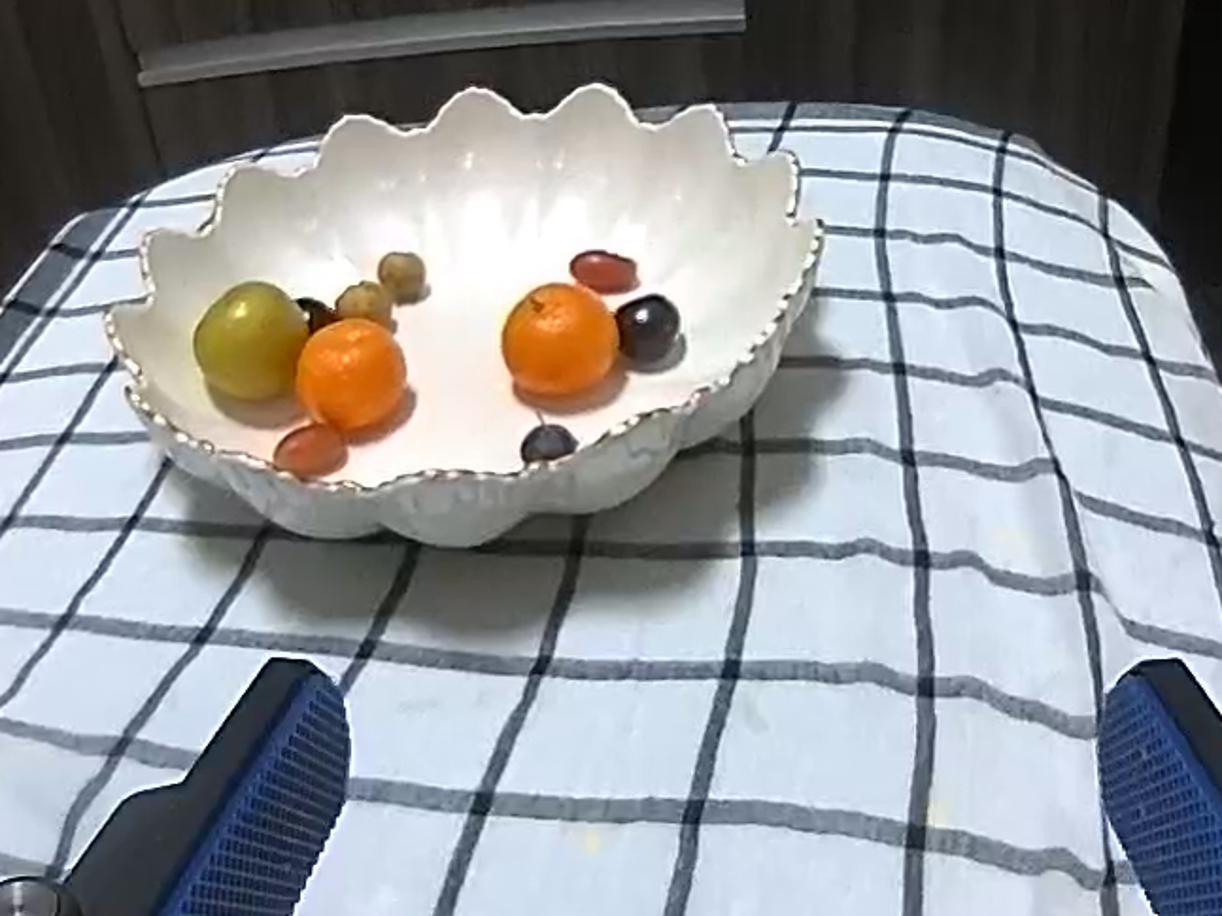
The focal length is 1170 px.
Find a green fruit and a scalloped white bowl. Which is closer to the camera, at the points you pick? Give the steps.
Green fruit: pixel (246, 337), depth: about 42.9 cm
Scalloped white bowl: pixel (633, 201), depth: about 53.9 cm
Compare the depths: 42.9 < 53.9
Answer: green fruit
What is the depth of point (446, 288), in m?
0.53
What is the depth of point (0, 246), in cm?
110.3
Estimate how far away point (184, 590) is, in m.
0.39
